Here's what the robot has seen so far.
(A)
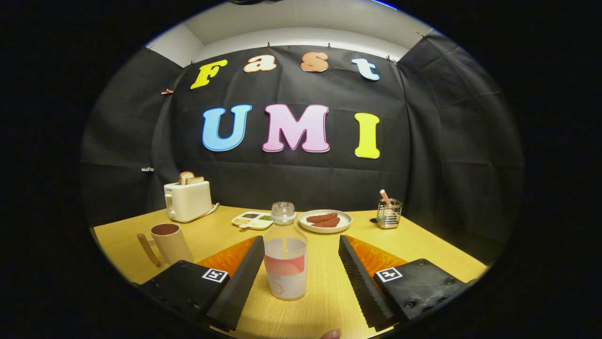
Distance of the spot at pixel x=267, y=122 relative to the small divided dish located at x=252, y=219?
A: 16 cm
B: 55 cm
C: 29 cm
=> B
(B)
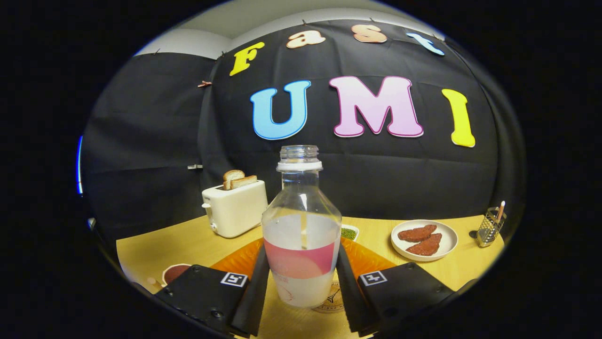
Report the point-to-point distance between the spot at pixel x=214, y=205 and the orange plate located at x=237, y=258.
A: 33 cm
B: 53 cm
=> A
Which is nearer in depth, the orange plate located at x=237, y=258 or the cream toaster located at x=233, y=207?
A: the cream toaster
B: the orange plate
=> B
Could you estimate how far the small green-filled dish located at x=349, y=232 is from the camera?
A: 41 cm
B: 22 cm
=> A
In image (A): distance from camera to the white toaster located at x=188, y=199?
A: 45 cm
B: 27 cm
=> A
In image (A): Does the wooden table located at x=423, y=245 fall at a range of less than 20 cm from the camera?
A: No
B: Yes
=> A
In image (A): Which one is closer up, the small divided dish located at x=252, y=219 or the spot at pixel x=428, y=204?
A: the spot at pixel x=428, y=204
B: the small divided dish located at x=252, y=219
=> B
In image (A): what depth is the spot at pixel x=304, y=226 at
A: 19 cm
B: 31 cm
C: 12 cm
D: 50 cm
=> D
